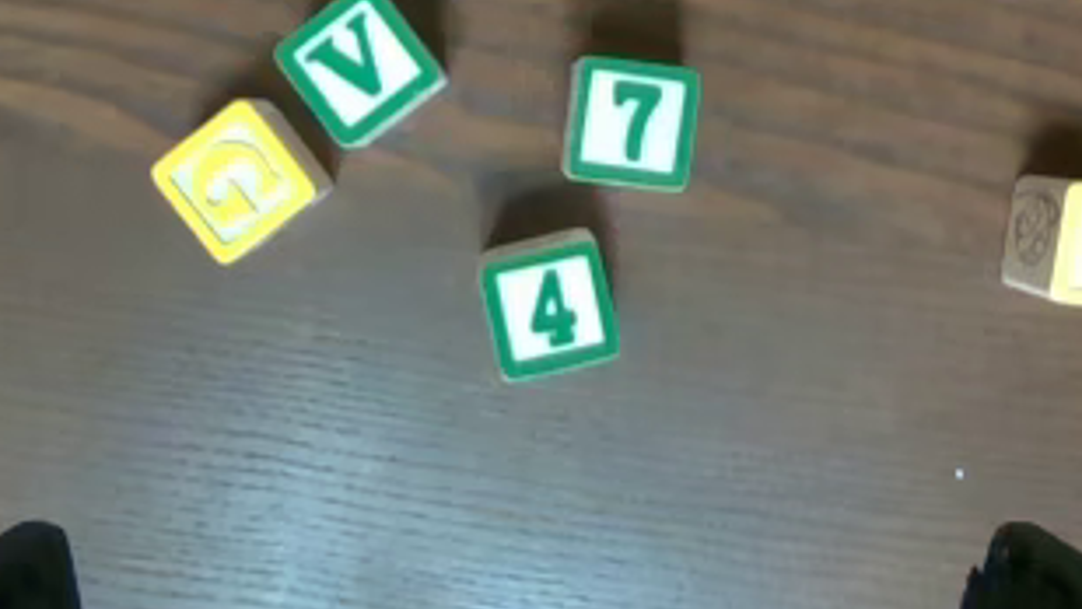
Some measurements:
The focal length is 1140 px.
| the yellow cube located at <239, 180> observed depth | 27.7 cm |
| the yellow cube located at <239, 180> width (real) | 3.5 cm |
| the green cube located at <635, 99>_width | 3.1 cm |
